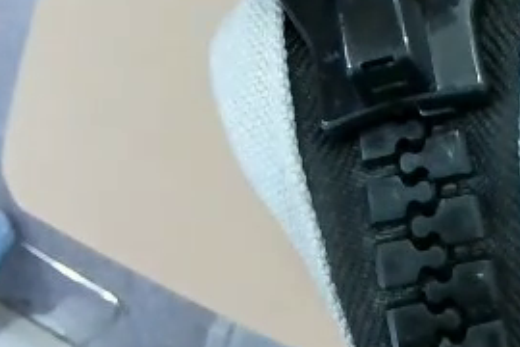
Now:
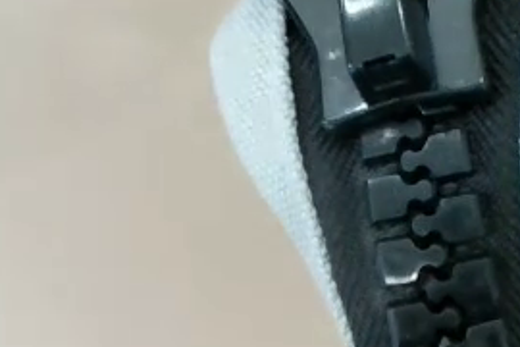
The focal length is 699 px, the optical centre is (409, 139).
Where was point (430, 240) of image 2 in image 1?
moved
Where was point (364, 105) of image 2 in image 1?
moved
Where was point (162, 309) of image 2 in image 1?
hidden
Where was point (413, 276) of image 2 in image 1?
moved
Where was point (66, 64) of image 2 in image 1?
out of view
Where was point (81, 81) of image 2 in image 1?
out of view
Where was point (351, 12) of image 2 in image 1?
moved
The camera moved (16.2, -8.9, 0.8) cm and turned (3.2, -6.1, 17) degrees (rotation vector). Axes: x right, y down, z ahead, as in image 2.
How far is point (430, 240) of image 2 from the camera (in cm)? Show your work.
Same point in image 1: it moved, so can't triangulate
Estimated depth ≈ 8.6 cm
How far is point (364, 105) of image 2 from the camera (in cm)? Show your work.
Same point in image 1: it moved, so can't triangulate
Estimated depth ≈ 8.6 cm
